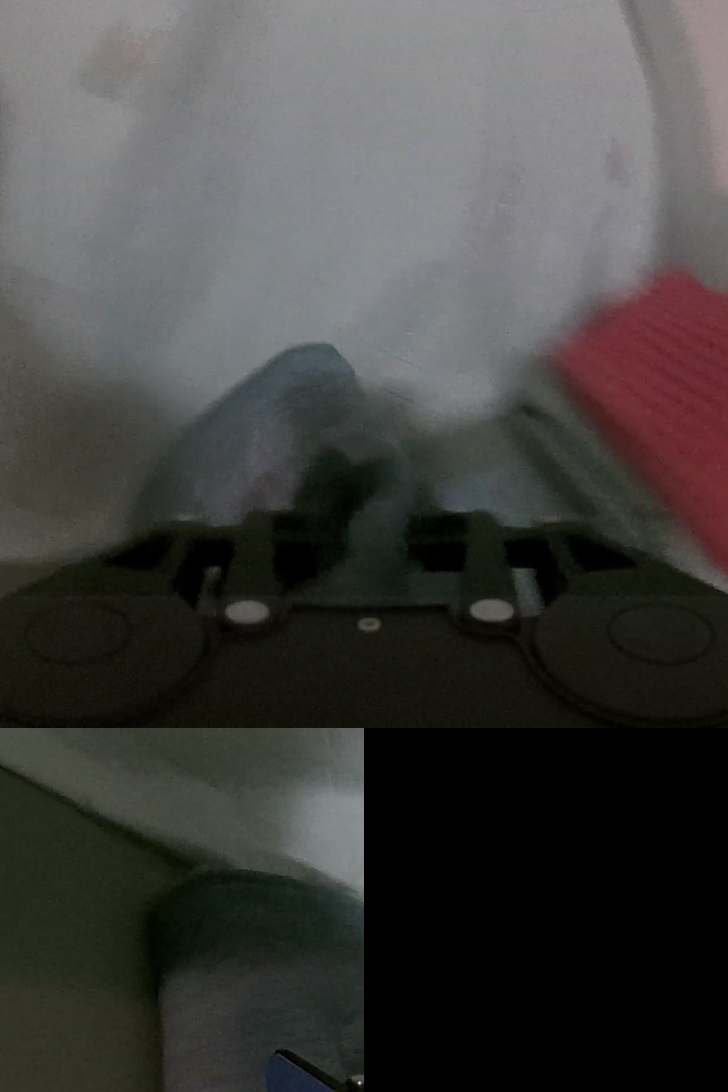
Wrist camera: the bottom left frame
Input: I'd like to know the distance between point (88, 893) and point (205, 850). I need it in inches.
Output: 6.6 in.
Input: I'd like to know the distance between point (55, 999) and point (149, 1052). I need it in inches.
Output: 3.1 in.
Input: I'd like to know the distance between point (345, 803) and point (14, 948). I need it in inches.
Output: 14.0 in.
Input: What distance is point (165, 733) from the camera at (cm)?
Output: 34.4 cm.
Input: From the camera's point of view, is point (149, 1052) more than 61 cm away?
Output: No.
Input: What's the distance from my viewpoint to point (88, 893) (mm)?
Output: 311 mm.
